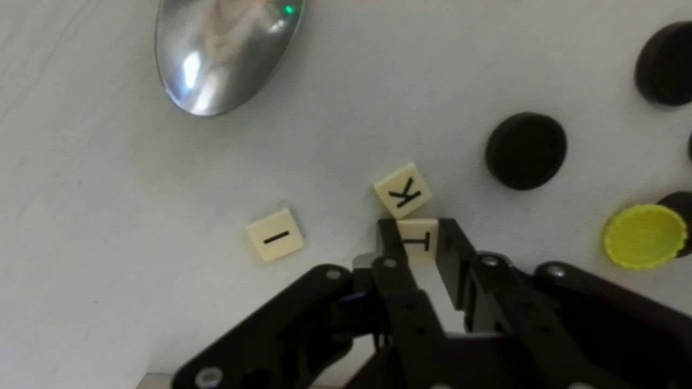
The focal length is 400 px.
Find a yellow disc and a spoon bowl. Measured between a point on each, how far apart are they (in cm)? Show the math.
Yellow disc: at (645, 236), depth ~ 17.9 cm
Spoon bowl: at (227, 54), depth ~ 11.8 cm
Difference across the image ~ 18.0 cm
Depth difference = 17.9 - 11.8 = 6.1 cm
Total distance = sqrt(difference across the image**2 + depth difference**2) = sqrt(18.0**2 + 6.1**2) = 19.0 cm
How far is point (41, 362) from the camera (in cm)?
17.6
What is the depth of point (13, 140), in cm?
14.2
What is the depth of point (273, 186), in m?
0.158
